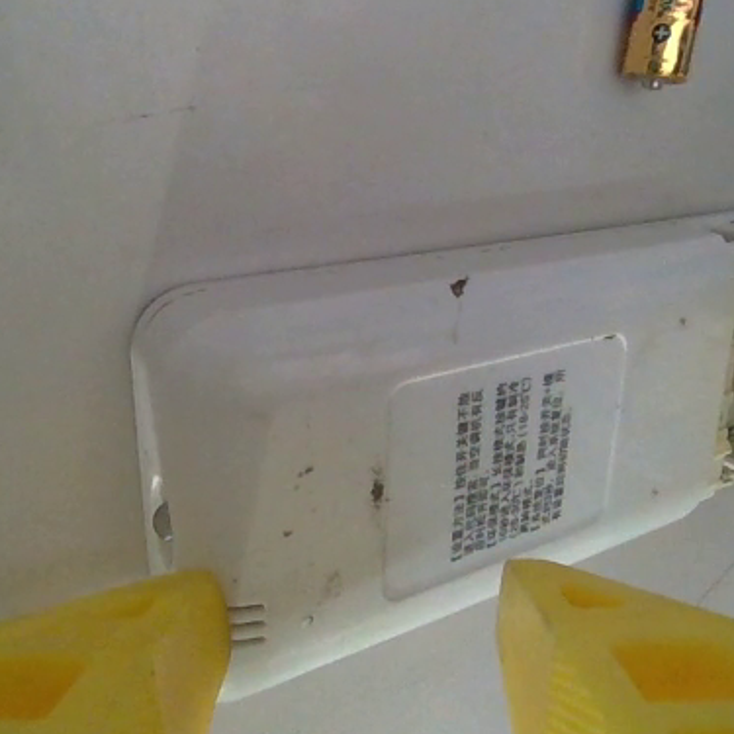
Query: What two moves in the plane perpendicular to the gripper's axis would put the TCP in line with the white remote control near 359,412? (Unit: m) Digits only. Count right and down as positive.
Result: 0.001, -0.022
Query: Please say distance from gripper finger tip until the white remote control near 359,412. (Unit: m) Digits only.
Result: 0.023
